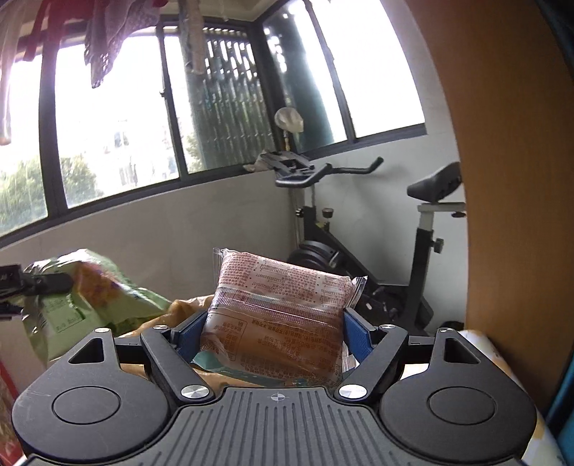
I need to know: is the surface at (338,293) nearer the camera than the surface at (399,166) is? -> yep
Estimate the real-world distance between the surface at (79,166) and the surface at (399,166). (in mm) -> 1571 mm
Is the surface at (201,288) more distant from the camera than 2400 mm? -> nope
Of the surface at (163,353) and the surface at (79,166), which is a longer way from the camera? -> the surface at (79,166)
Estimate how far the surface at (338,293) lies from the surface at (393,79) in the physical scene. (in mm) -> 1371 mm
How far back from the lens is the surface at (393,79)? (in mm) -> 1030 mm
